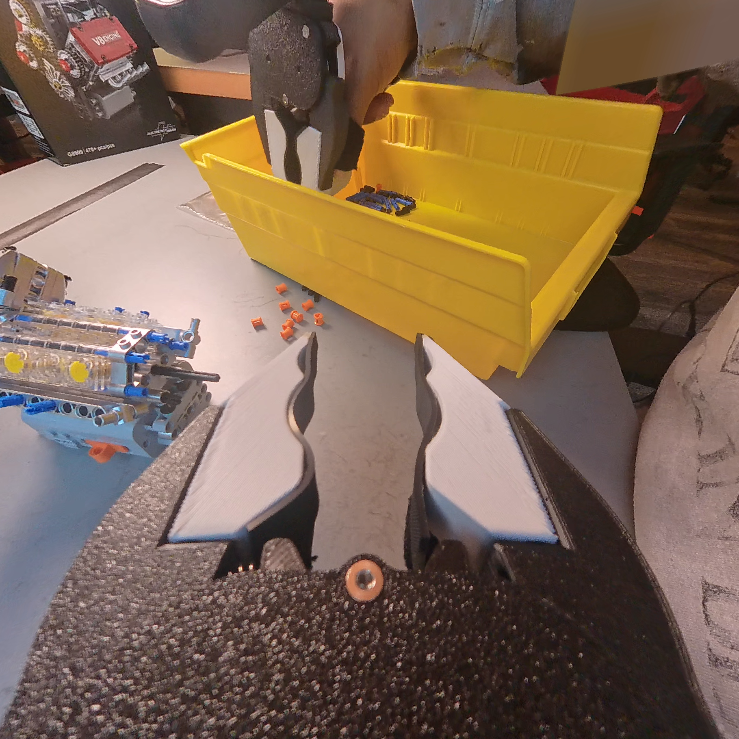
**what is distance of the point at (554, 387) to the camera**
23.5 centimetres

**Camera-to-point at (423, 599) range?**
4.9 centimetres

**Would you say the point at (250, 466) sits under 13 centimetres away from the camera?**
yep

